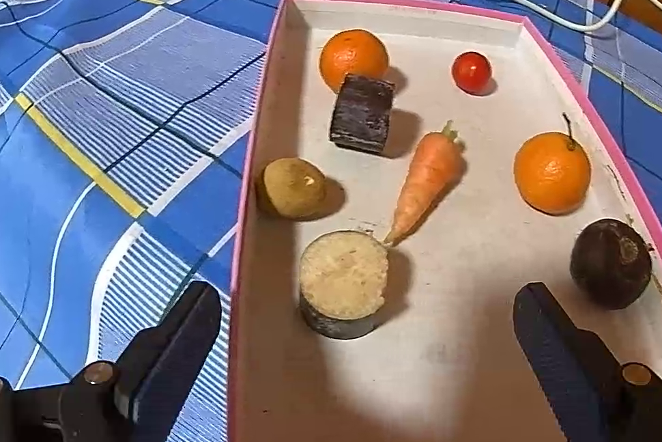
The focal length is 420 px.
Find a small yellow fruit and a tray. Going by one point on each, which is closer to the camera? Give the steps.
Small yellow fruit: pixel (291, 184), depth ≈ 16.6 cm
Tray: pixel (424, 425), depth ≈ 12.6 cm
Comparison: 12.6 < 16.6
Answer: tray
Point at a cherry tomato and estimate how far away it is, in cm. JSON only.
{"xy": [469, 67], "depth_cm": 24.8}
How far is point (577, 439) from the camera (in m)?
0.064
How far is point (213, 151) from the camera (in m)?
0.202
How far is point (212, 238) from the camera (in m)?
0.168
